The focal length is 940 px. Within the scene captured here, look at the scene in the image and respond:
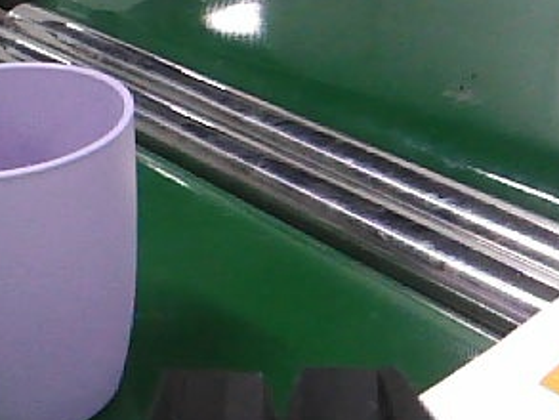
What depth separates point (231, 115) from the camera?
1.648ft

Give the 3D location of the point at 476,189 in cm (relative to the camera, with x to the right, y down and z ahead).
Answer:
(8.9, -0.9, 43.2)

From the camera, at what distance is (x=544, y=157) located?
454 mm

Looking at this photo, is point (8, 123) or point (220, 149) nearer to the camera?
point (8, 123)

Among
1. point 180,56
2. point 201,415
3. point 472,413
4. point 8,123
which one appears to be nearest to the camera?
point 201,415

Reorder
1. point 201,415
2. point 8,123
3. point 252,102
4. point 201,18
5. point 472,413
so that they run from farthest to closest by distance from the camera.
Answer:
point 201,18 → point 252,102 → point 8,123 → point 472,413 → point 201,415

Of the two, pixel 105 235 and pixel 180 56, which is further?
pixel 180 56

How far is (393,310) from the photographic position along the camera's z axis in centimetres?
35.7

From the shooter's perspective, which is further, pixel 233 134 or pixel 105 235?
pixel 233 134

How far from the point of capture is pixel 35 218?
9.86 inches

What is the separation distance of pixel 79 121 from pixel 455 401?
143mm

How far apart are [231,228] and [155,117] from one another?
0.121 meters

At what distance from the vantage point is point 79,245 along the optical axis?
10.41 inches

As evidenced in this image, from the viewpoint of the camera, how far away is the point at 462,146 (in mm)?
465

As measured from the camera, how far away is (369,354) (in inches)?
13.26

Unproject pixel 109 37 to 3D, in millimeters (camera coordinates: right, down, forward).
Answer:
(-109, -111, 600)

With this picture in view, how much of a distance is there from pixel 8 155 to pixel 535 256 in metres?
0.212

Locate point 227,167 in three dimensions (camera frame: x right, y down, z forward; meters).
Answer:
(-0.025, -0.021, 0.457)

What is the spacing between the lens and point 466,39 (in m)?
0.580

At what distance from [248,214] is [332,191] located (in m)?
0.043

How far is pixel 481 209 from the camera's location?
41.7 centimetres

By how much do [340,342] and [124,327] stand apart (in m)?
0.082

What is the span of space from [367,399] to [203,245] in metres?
0.295
